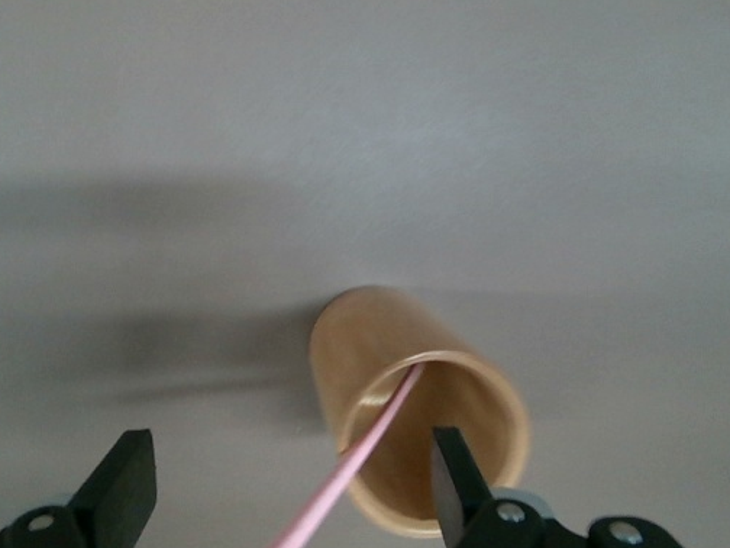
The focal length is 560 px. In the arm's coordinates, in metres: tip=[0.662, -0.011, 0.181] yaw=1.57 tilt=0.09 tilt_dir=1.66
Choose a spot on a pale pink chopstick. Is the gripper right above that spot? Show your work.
Pale pink chopstick: pixel (317, 508)
Where the gripper would land: (282, 309)
Gap right in the picture ≈ 0.008 m
Gap up in the picture ≈ -0.025 m
Picture right, in the arm's axes = (cos(yaw), sin(yaw)) = (cos(1.57), sin(1.57)) = (0.001, 1.000)
Picture up, in the arm's axes = (-sin(yaw), cos(yaw)) = (-1.000, 0.001)
Move = gap right × picture right + gap up × picture up = 0.008 × (0.001, 1.000) + (-0.025) × (-1.000, 0.001) = (0.025, 0.008) m
Goal = tip + move = (0.662, -0.011) + (0.025, 0.008) = (0.687, -0.003) m
Distance to move = √(0.025² + 0.008²) = 0.026 m
Lined up (within 0.02 m)? 0.026 ≥ 0.02, so no
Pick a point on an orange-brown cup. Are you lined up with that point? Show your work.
Orange-brown cup: pixel (372, 332)
Where the gripper would land: (282, 309)
Gap right in the picture ≈ 0.041 m
Gap up in the picture ≈ 0.005 m (measured parallel to the ground, though from here the point appears below the landing spot)
Picture right, in the arm's axes = (cos(yaw), sin(yaw)) = (cos(1.57), sin(1.57)) = (0.001, 1.000)
Picture up, in the arm's axes = (-sin(yaw), cos(yaw)) = (-1.000, 0.001)
Move = gap right × picture right + gap up × picture up = 0.041 × (0.001, 1.000) + 0.005 × (-1.000, 0.001) = (-0.005, 0.041) m
Goal = tip + move = (0.662, -0.011) + (-0.005, 0.041) = (0.657, 0.030) m
Distance to move = √((-0.005)² + 0.041²) = 0.041 m
Lined up (within 0.02 m)? 0.041 ≥ 0.02, so no
